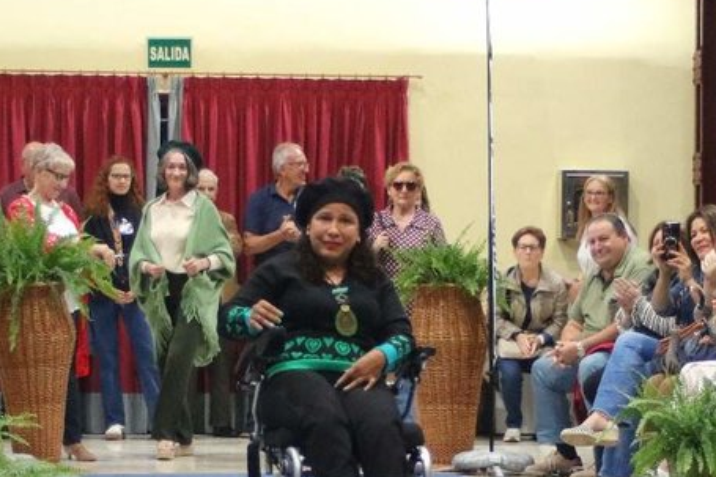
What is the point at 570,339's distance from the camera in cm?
966

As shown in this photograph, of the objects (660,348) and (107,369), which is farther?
(107,369)

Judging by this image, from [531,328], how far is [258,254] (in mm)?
1826

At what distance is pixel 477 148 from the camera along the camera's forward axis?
41.5 feet

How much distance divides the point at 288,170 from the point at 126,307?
121 cm

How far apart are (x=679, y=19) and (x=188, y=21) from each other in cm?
296

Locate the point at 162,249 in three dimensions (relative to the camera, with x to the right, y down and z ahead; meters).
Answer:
(-0.98, 0.06, 10.63)

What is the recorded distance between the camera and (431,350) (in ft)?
20.8

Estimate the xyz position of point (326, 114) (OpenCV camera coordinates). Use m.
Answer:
(-0.18, -0.72, 12.41)

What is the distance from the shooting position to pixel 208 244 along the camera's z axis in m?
10.5

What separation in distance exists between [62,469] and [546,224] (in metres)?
7.88

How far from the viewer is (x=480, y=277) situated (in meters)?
9.39

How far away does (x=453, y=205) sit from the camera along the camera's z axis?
12.7 metres

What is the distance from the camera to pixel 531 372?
10.2m

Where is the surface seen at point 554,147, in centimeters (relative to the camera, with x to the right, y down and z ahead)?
(118, -55, 1272)

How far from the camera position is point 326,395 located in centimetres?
583

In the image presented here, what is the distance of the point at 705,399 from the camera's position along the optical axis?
7.08m

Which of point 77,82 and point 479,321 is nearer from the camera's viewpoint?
point 479,321

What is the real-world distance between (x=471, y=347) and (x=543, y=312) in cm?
79

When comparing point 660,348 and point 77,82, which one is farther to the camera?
point 77,82

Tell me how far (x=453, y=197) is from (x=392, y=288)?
6.61 metres
